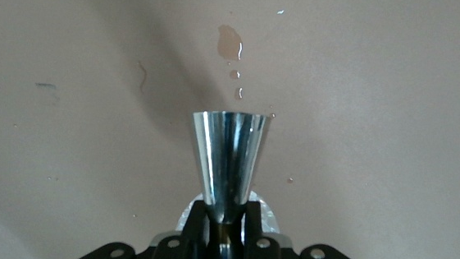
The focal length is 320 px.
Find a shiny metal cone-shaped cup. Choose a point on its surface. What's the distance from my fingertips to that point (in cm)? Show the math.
Where the fingertips would meet: at (226, 232), depth: about 16.4 cm
Shiny metal cone-shaped cup: at (228, 136), depth: about 12.9 cm
Forward = object depth - fingertip depth = 12.9 - 16.4 = -3.5 cm
Right of the fingertips: about 0.3 cm
Down from the fingertips: about -5.2 cm
Distance = sqrt(forward^2 + right^2 + down^2) = sqrt((-3.5)^2 + 0.3^2 + (-5.2)^2) = 6.3 cm
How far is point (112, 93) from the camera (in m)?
0.327
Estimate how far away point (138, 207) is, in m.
0.394
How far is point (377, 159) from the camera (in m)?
0.365
